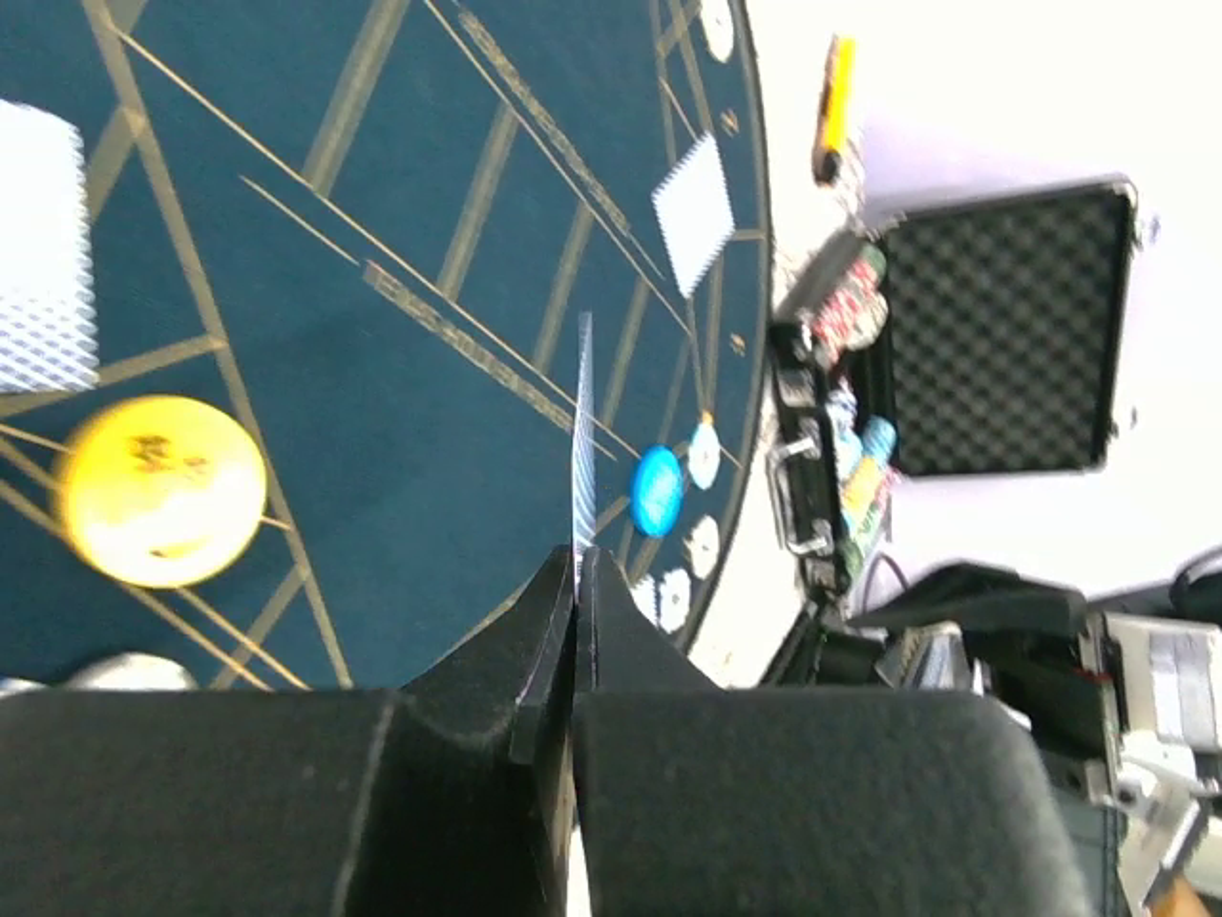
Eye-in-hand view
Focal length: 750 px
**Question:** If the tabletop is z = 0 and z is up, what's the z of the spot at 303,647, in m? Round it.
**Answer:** 0.00 meters

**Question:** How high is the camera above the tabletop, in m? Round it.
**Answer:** 0.21 meters

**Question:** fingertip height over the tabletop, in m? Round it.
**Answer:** 0.13 meters

